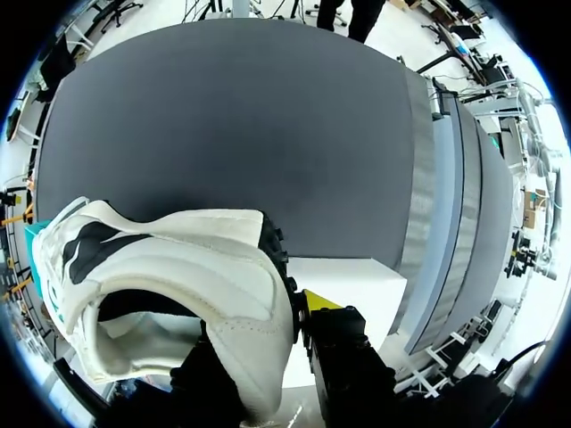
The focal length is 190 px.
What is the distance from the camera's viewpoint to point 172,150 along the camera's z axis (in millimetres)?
345

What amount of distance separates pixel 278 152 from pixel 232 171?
10.5 cm

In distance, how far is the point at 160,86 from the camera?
31.1 cm

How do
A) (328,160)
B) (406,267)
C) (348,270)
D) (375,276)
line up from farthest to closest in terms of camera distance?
(406,267), (328,160), (348,270), (375,276)

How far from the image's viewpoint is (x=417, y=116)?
1.386 feet

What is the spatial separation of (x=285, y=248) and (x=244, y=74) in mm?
423

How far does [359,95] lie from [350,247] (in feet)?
1.30

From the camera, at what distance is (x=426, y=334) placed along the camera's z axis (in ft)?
1.96

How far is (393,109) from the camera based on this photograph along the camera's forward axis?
407 mm

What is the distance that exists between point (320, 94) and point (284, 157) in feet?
0.62

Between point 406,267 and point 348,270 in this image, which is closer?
point 348,270

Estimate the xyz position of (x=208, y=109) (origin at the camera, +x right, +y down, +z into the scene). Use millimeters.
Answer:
(-168, -244, 345)

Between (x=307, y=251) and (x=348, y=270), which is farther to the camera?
(x=307, y=251)

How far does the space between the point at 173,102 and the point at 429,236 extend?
0.83 metres

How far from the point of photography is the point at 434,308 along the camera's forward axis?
577 millimetres

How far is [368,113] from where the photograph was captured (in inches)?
15.70

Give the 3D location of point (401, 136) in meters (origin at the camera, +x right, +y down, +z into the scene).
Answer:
(0.332, -0.232, 0.421)

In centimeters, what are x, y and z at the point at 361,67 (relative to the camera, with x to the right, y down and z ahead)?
(22.6, -43.9, 37.8)

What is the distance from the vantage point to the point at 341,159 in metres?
0.40

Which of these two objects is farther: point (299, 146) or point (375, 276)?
point (299, 146)

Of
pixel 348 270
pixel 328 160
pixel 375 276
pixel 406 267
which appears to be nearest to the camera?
pixel 375 276

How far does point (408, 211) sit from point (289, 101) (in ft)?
1.41

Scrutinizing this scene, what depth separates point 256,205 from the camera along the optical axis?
0.39 metres
